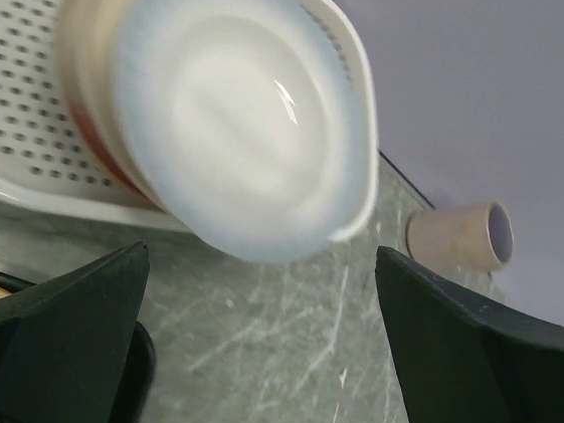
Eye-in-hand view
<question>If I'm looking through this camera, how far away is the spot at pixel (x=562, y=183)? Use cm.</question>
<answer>49.8 centimeters</answer>
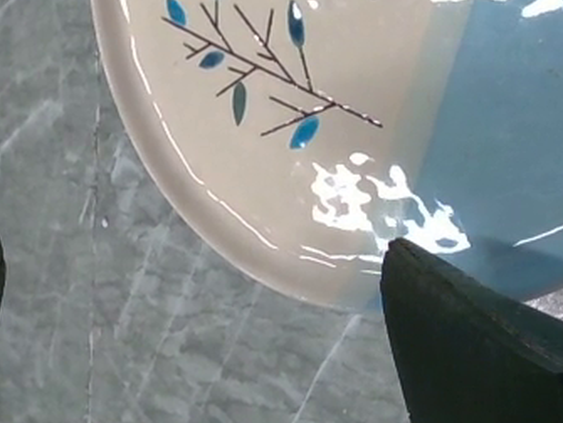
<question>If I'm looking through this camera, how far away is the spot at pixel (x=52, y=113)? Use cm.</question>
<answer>35.3 centimeters</answer>
